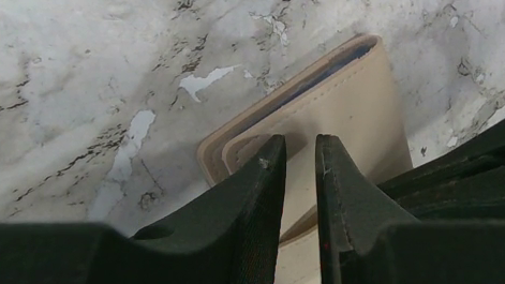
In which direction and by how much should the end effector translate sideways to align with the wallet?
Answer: 13 millimetres right, more or less.
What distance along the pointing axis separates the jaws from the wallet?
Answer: Around 20 millimetres forward.
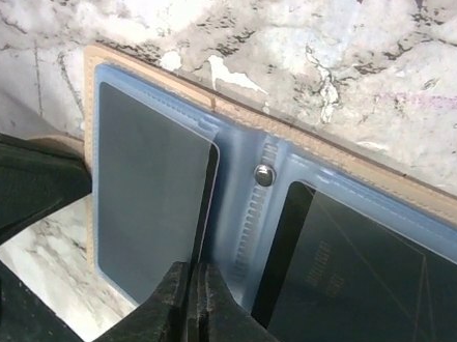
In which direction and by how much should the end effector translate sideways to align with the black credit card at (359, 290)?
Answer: 45 millimetres right, more or less.
